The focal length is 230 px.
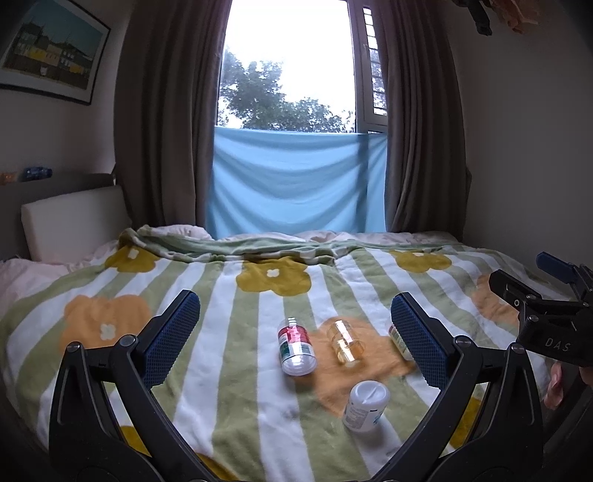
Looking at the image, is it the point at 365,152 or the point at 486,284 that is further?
the point at 365,152

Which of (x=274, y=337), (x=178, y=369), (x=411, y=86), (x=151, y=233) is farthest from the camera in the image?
(x=411, y=86)

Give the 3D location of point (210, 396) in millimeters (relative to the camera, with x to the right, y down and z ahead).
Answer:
(-150, 288, 294)

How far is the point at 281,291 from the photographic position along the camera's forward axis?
649mm

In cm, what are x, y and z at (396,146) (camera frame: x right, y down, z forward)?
(54.9, -46.1, 114.3)

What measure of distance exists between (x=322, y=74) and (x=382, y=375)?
148.9cm

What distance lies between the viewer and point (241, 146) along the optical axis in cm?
118.8

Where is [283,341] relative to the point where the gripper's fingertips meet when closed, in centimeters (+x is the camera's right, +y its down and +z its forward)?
(-2.7, 17.8, 26.3)

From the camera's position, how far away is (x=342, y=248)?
0.876 metres

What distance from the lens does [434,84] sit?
1.032m

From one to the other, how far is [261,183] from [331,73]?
0.832 metres

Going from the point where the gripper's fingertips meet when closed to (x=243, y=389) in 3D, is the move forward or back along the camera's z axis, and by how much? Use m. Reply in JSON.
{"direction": "forward", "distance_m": 0.189}

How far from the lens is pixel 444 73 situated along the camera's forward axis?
1.007m

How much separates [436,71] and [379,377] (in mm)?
1622

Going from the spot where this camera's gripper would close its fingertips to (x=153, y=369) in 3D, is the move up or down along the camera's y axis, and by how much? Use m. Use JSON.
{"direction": "down", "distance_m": 0.019}

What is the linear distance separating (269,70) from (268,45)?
0.665 ft

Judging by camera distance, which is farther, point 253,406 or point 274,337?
point 274,337

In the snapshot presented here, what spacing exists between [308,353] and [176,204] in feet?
3.128

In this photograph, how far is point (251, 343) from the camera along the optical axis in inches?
17.61

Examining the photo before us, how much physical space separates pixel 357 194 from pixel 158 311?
3.931 ft

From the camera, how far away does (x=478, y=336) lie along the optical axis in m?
0.389

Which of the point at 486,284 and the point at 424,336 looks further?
the point at 486,284

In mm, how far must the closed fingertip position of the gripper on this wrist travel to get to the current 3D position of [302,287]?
560

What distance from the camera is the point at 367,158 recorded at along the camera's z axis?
1302 millimetres

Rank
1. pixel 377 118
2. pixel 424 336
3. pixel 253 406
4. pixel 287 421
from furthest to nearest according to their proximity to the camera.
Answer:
pixel 377 118, pixel 253 406, pixel 287 421, pixel 424 336

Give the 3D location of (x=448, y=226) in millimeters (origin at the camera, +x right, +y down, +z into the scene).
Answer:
(970, -12, 1251)

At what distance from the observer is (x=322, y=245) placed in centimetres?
90.1
